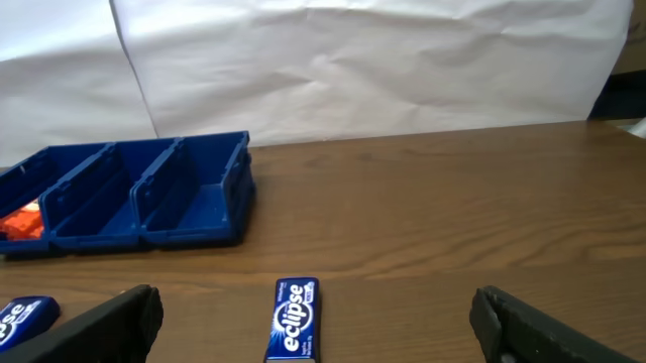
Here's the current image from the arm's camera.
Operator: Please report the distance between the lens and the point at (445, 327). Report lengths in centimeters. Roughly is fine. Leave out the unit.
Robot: 27
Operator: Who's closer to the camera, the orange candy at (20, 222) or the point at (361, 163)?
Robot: orange candy at (20, 222)
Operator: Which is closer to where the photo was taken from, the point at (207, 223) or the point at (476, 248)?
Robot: point at (476, 248)
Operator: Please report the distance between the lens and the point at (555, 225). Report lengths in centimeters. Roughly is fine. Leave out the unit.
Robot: 37
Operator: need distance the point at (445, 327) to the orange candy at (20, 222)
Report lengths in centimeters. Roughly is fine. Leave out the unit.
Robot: 47
